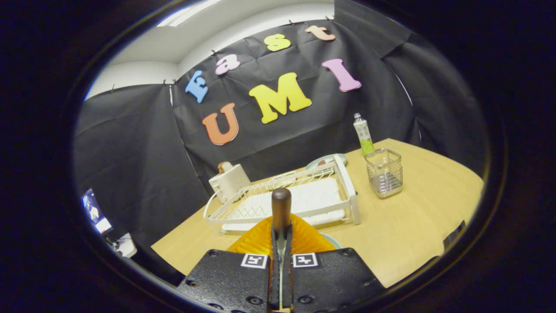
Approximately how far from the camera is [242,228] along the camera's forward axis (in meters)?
0.340

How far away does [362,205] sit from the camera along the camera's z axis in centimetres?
28.0

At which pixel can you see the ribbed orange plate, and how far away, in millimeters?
(256, 241), 90 millimeters

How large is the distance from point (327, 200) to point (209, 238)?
40.9 centimetres

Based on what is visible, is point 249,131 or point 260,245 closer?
point 260,245

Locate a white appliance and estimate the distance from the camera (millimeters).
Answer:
(228, 181), 628 millimeters

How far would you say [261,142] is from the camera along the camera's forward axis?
936 millimetres

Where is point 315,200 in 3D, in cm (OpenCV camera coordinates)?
(9.9, 14.1, 39.3)

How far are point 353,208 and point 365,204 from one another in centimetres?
8.4

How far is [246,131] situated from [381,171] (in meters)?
0.860

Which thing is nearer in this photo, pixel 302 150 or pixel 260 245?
pixel 260 245

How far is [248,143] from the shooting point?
0.956m

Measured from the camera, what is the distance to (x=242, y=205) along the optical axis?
518mm

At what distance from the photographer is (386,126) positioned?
0.730 meters

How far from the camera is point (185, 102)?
97.4cm

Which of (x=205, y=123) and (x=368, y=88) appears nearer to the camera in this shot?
(x=368, y=88)

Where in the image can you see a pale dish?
(338, 158)

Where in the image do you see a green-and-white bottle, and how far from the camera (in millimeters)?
(363, 134), 525 millimeters

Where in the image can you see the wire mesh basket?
[384,173]

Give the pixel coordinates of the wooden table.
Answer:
(417, 217)

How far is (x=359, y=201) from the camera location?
0.307m

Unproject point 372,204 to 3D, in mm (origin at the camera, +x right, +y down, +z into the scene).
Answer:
(216, 125, 265)

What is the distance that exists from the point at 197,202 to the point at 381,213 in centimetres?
128.8
